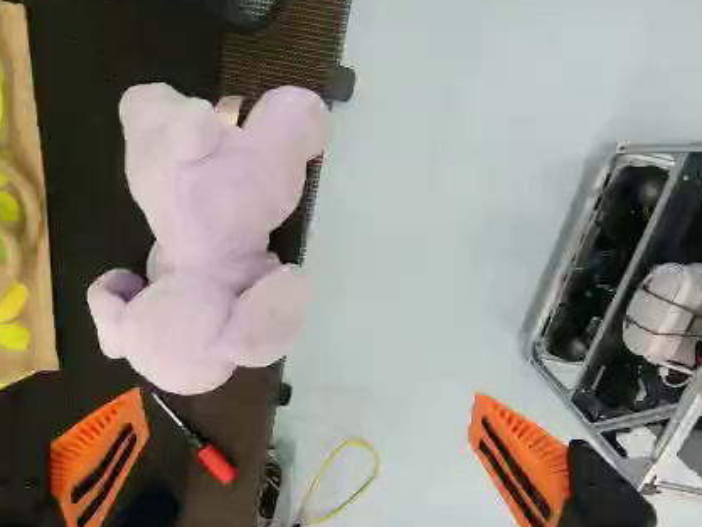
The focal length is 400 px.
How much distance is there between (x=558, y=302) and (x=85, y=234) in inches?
43.14

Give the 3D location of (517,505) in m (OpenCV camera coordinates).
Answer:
(0.058, 0.085, 0.137)

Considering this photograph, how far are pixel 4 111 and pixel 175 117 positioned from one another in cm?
25.7

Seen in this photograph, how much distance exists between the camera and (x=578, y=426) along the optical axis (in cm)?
127.1

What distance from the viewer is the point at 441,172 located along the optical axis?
1.118 m

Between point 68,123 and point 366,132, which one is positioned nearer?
point 68,123

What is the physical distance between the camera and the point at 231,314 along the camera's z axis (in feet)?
1.083

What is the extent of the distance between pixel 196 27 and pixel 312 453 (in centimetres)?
126.9

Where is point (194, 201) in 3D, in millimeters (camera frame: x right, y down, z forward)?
(-126, -50, 323)

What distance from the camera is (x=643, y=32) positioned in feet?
3.404

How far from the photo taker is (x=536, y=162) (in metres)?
1.109

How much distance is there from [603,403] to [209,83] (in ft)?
3.011

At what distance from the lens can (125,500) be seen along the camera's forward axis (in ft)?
1.866

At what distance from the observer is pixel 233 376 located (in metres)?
0.516

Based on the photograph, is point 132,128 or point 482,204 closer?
point 132,128

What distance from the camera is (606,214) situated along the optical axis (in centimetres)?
106.0

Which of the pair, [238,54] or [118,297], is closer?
[118,297]

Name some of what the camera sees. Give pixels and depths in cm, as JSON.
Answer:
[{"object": "red-handled screwdriver", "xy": [204, 445], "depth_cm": 53.1}, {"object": "tabletop", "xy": [117, 14], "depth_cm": 42.0}, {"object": "lilac plush toy", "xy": [201, 224], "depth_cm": 32.8}]
